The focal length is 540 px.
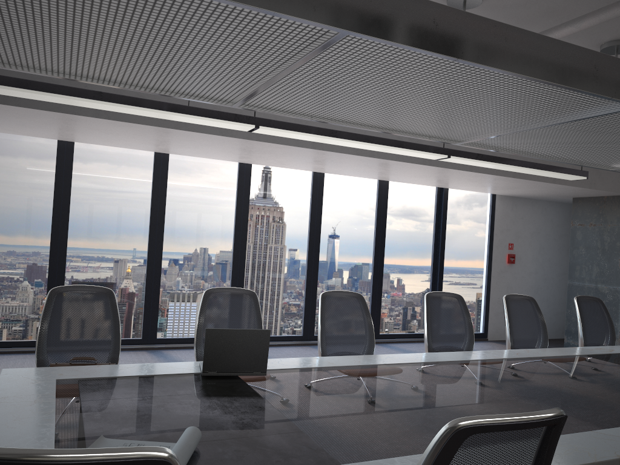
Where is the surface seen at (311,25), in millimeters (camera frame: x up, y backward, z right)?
(715, -1851, 5)

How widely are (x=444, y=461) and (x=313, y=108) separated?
7.31ft

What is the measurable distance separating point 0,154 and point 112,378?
4.59m

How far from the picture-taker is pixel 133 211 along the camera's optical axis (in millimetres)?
6927

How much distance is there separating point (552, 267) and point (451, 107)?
8.16 metres

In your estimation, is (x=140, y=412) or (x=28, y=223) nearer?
(x=140, y=412)

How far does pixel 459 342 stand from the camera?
15.3 ft

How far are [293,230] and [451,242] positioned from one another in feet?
9.44

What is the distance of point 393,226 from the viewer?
28.3ft

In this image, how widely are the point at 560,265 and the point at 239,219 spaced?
6322mm

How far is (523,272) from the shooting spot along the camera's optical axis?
9698 millimetres

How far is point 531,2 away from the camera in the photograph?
151 inches

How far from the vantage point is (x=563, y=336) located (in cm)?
1016

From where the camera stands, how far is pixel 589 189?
7791mm

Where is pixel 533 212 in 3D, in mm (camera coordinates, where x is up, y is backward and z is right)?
(359, -9787, 4078)

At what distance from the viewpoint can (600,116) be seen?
2878mm

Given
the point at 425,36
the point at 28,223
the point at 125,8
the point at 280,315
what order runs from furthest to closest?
1. the point at 280,315
2. the point at 28,223
3. the point at 425,36
4. the point at 125,8

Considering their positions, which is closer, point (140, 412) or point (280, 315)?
point (140, 412)

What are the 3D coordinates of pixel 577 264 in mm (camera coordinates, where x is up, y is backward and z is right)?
(-531, -8809, 4395)

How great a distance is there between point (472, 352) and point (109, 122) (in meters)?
3.84

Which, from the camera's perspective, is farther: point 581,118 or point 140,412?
point 581,118

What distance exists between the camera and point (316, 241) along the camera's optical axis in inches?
316

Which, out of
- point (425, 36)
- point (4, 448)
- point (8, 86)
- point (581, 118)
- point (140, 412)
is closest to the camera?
point (4, 448)
